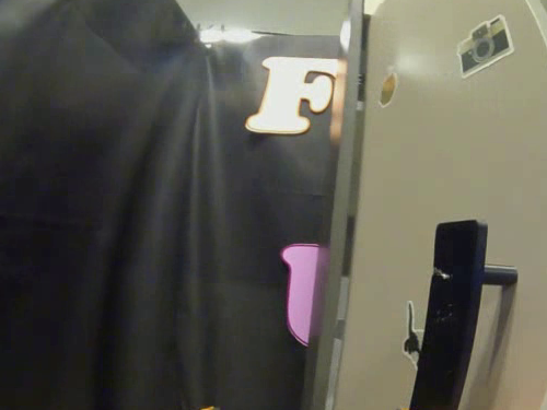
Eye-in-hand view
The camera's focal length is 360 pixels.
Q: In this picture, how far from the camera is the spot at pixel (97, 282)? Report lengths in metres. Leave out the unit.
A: 0.509
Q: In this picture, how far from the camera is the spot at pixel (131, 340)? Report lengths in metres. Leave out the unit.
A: 0.616
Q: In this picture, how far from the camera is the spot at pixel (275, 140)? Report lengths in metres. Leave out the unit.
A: 0.799
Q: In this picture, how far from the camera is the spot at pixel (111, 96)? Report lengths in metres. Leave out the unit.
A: 0.511
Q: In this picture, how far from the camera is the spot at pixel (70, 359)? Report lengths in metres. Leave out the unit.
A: 0.412
